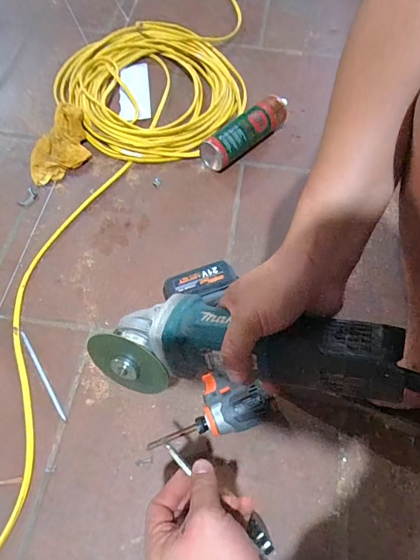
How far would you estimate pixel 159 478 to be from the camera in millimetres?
533

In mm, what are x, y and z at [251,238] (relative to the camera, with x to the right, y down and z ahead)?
(76, -77, 727)

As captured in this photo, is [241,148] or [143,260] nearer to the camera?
[143,260]

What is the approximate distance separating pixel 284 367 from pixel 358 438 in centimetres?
30.5

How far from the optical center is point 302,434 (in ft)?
1.843

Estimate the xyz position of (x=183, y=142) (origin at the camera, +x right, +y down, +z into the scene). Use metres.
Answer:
(-0.055, -0.281, 0.800)

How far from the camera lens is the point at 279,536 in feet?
1.662

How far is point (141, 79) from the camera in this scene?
0.911m

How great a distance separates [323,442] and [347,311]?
213mm

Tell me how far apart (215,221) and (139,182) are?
181mm

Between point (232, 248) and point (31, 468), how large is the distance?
46.6cm

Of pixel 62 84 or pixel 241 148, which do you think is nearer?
pixel 241 148

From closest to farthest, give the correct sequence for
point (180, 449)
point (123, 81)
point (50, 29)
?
1. point (180, 449)
2. point (123, 81)
3. point (50, 29)

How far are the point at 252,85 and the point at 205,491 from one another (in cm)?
87.3

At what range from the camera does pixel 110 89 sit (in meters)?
0.888

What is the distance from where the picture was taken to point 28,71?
3.132 feet

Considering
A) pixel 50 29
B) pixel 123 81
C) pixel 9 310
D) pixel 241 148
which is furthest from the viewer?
pixel 50 29

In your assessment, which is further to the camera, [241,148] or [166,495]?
[241,148]

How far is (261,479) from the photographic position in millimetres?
535

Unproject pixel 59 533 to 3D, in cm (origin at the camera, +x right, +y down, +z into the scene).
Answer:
(-19.4, 32.8, 50.5)

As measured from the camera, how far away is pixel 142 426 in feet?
1.862

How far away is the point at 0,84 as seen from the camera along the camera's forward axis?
92.8cm

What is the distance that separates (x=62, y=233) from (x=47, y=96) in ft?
1.331
